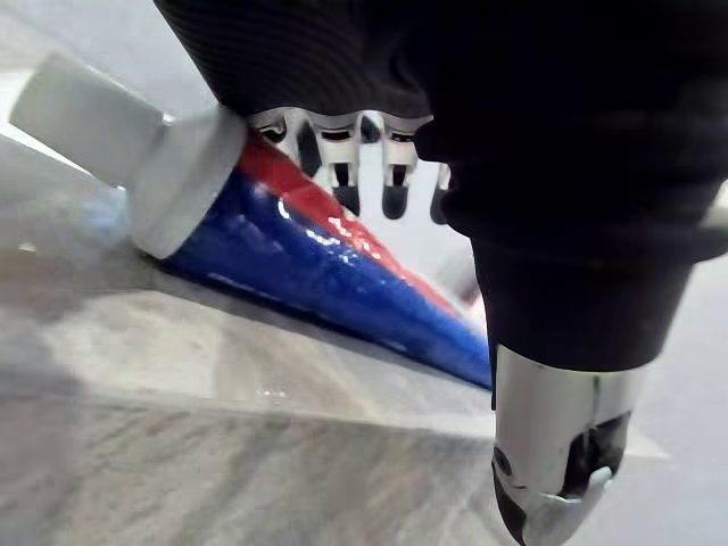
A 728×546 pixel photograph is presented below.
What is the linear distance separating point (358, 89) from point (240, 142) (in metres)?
0.037

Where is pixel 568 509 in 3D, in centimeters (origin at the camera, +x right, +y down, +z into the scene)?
(4.1, 4.7, 7.2)

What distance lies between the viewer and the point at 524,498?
0.074 metres

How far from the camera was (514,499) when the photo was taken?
7.6 centimetres

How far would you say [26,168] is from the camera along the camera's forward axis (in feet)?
0.246

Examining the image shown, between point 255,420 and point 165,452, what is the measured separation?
12 millimetres

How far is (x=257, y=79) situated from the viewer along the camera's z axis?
0.064 metres

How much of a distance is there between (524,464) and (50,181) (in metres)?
0.120

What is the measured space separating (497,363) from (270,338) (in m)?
0.047

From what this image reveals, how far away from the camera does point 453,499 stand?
0.319 feet

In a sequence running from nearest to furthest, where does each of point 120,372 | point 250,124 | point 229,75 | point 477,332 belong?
1. point 120,372
2. point 229,75
3. point 250,124
4. point 477,332

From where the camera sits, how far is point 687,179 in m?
0.041

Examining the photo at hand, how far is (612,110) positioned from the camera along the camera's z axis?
1.52 inches

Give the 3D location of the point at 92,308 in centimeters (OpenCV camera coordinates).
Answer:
(-4.2, 0.4, 5.1)

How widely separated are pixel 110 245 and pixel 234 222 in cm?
2.5

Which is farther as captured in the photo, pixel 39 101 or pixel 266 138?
pixel 266 138

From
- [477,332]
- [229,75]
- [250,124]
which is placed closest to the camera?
[229,75]

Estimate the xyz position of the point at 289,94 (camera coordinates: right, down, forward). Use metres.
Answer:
(-0.017, -0.037, 0.067)

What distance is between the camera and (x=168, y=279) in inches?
2.78

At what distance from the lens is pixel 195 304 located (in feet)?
0.224

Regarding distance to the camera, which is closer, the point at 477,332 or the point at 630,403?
the point at 630,403

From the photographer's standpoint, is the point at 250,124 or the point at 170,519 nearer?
the point at 170,519

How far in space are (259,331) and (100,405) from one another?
33 mm
